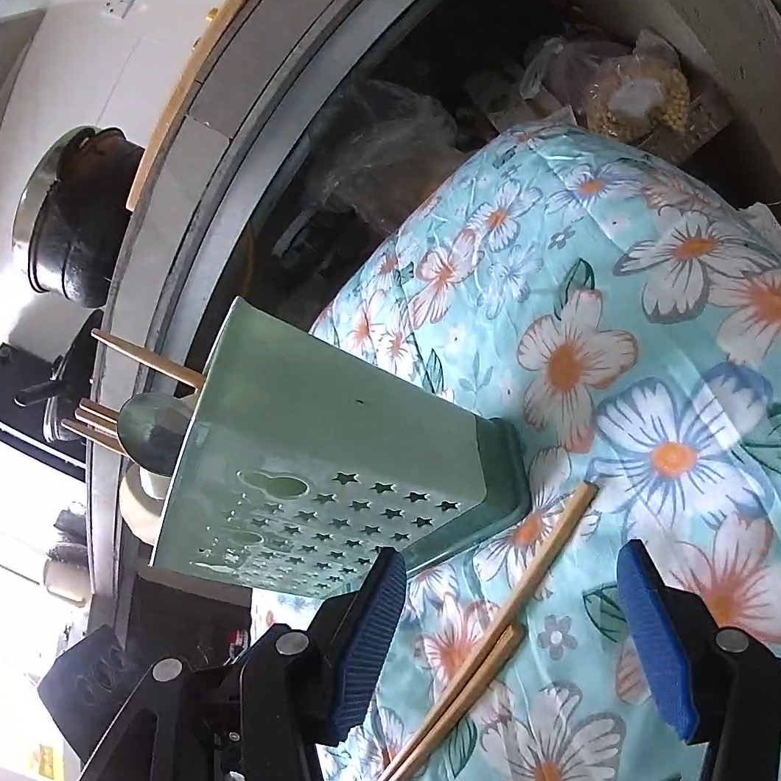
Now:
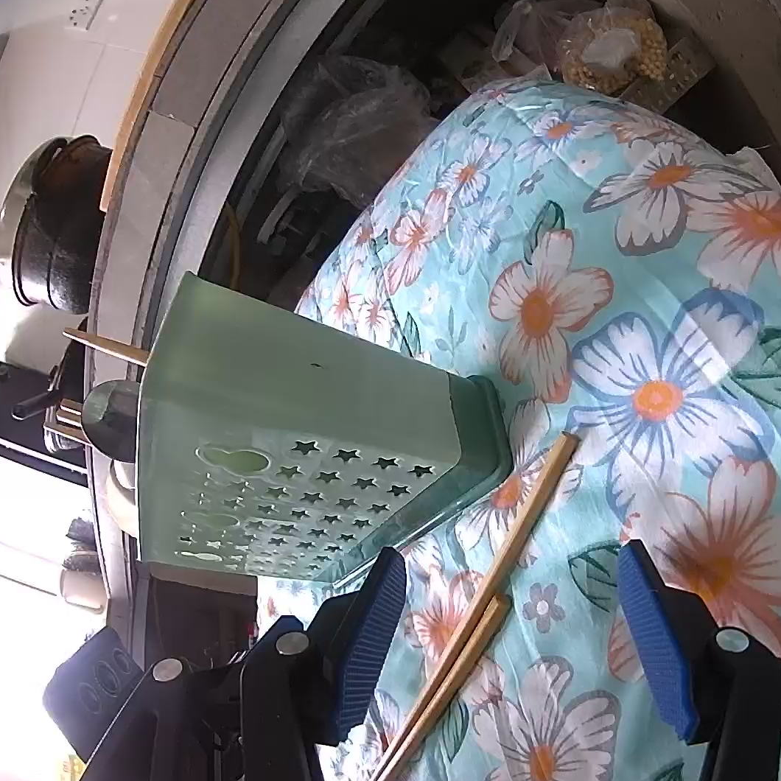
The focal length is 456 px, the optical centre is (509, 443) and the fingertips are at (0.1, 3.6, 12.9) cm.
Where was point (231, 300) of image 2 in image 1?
[282, 331]
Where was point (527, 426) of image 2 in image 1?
[548, 471]
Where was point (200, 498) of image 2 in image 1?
[229, 515]
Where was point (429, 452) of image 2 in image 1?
[457, 489]
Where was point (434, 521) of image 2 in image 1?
[450, 551]
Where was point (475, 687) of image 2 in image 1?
[485, 708]
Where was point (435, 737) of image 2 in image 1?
[441, 754]
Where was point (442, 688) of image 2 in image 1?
[451, 708]
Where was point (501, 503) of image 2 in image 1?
[520, 541]
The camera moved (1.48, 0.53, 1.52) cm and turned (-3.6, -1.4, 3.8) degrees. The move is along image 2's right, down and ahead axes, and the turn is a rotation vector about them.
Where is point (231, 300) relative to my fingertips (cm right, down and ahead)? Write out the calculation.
In image 1: (282, 331)
Lens distortion: too large to triangulate
Depth: about 13.4 cm
Right of the camera: about -9.8 cm
Down from the camera: about -5.1 cm
From the fingertips = (right, down, depth) - fingertips = (-9.8, -5.1, 13.4) - (0.1, 3.6, 12.9) = (-9.9, -8.7, 0.5) cm
Between the fingers? no
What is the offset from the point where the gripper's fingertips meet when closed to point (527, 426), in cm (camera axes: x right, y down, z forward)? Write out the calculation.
In image 1: (548, 471)
Lens distortion: small
Corrected for the turn = (548, 471) rotated by (3.6, 1.4, -3.8) degrees = (560, 439)
Parallax in x = 560 - 527 = 33 px
Pixels from centre = 560 - 509 = 51 px
Depth = (focal length * move right - pixels from centre * move ahead) / parallax = (456 * 1.48 - 51 * 1.52) / 33 = (674.88 - 77.52) / 33 = 597.36 / 33 = 18.1 cm
Right of the camera = (x - centre x) * depth / focal length = (527 - 509) * 18.1 / 456 = 0.7 cm
Down from the camera = (y - centre y) * depth / focal length = (426 - 443) * 18.1 / 456 = -0.7 cm
From the fingertips = (right, down, depth) - fingertips = (0.7, -0.7, 18.1) - (0.1, 3.6, 12.9) = (0.6, -4.3, 5.2) cm
Between the fingers? no
